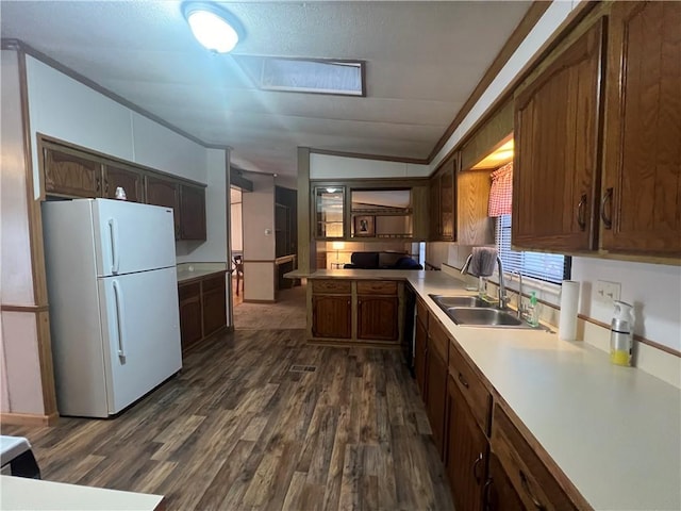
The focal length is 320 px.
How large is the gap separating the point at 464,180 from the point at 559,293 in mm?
1330

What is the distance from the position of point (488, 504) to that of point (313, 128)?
126 inches

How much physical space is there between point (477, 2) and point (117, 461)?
3.08 meters

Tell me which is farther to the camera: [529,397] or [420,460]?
[420,460]

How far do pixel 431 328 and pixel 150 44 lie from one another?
2504 millimetres

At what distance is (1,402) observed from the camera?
2.28 metres

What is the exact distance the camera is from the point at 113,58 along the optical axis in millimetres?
2127

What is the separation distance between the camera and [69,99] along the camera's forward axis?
7.72 ft

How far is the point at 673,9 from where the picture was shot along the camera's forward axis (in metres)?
0.75

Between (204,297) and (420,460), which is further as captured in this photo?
(204,297)

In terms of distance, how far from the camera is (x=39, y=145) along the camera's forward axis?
2.15m

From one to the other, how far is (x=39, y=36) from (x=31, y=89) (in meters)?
0.35

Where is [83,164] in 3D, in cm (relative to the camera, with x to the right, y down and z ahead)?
(-201, -71, 249)

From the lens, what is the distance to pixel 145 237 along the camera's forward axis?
8.41 ft

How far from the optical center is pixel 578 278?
155 cm

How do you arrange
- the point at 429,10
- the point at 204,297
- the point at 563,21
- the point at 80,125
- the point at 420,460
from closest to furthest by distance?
the point at 563,21 → the point at 429,10 → the point at 420,460 → the point at 80,125 → the point at 204,297

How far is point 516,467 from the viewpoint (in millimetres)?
874

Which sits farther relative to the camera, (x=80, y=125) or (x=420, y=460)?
(x=80, y=125)

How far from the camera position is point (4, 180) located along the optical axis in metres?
2.12

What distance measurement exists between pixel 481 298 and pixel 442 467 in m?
1.16

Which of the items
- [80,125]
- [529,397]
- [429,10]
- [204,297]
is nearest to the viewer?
[529,397]

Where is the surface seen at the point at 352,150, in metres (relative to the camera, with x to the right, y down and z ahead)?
(0.15, -1.33, 4.02)

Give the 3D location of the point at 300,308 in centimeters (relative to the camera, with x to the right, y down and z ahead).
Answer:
(-74, 98, 589)
